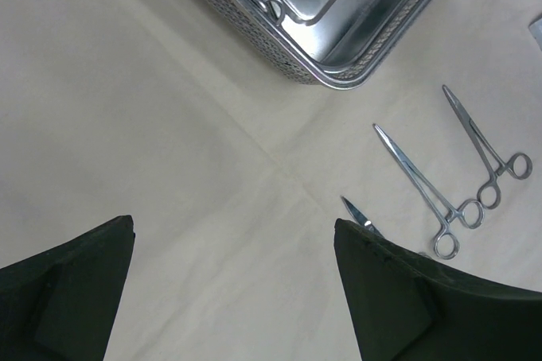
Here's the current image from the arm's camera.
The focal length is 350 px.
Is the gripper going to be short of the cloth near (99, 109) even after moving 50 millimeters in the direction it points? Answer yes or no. yes
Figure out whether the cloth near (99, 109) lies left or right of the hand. Hmm, left.
